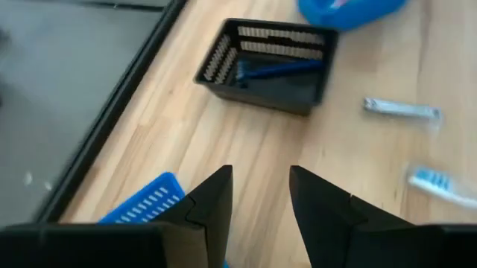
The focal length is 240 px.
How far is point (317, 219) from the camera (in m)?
0.076
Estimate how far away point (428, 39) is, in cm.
31.1
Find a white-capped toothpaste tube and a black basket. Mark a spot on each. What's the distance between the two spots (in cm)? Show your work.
White-capped toothpaste tube: pixel (433, 181), depth ≈ 23.1 cm
Black basket: pixel (265, 43), depth ≈ 33.6 cm
Difference in the image plane ≈ 23.0 cm
Depth difference = 33.6 - 23.1 = 10.5 cm
Straight-line distance = sqrt(difference in the image plane^2 + depth difference^2) = sqrt(23.0^2 + 10.5^2) = 25.3 cm
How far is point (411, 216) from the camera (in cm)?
23.2
